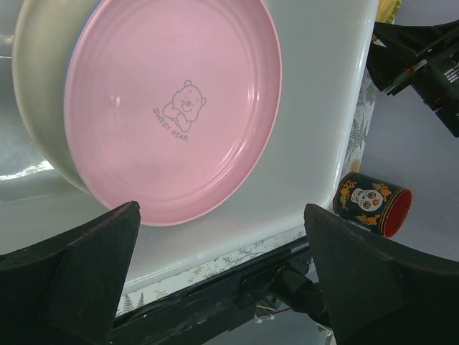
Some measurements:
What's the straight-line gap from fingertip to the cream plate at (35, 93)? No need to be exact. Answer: 14 centimeters
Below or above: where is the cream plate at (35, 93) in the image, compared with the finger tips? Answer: Above
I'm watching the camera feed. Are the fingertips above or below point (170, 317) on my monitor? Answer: Above
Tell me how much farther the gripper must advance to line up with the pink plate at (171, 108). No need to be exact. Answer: 10 centimeters
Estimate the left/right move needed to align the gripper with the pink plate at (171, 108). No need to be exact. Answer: Left 4 centimeters
